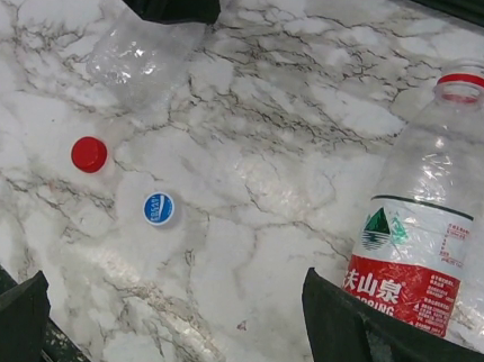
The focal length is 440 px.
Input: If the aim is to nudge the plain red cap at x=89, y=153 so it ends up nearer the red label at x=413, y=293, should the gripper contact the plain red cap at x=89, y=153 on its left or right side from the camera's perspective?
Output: left
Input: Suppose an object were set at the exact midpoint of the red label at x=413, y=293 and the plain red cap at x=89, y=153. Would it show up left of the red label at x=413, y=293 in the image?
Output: yes
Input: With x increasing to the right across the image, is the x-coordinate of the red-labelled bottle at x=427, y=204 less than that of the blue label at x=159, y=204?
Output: no
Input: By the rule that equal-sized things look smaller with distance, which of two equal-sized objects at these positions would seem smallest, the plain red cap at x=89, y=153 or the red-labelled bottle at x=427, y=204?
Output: the plain red cap
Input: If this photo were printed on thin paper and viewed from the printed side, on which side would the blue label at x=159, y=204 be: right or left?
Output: left
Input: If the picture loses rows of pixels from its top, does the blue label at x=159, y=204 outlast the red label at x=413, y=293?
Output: no
